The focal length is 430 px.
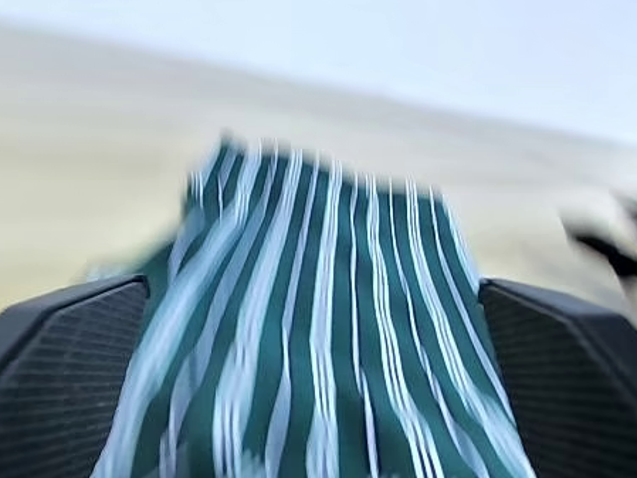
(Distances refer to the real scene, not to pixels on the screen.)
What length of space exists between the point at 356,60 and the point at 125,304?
727 millimetres

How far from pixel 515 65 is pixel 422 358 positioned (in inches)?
30.02

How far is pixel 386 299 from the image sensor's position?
0.290 meters

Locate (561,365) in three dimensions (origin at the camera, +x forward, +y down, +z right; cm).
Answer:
(7.0, 2.0, 3.8)

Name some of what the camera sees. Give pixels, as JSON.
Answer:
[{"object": "striped cloth", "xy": [321, 315]}]

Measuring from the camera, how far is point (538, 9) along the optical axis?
772mm

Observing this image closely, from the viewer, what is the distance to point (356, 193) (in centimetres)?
39.8

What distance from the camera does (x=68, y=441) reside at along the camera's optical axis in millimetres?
67

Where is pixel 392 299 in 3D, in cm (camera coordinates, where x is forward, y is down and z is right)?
(29.2, 4.1, 5.0)

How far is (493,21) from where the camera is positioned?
0.761 metres

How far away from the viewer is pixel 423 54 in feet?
2.480

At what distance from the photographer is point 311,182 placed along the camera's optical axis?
15.14 inches

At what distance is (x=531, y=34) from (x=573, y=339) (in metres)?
0.891

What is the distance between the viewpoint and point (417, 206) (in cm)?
41.7

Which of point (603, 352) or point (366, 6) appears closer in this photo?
point (603, 352)

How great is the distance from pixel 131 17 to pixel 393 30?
0.408m

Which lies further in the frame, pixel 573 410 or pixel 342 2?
pixel 342 2

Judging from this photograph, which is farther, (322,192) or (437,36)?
(437,36)
